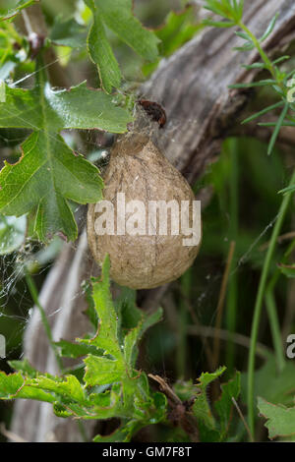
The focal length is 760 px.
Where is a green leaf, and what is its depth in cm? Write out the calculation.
Position in the image: (105, 316)
Opposite edges: (106, 256), (109, 354)
Size in the image = √((109 − 106)² + (354 − 256)²) = 98 px
Real size ≈ 1.5 cm
Distance from the camera = focal length × real size ÷ size in the image = 760 × 1.5 ÷ 98 = 11.6 cm
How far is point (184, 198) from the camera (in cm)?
12.8
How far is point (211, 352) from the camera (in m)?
0.17
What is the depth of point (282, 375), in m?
0.15
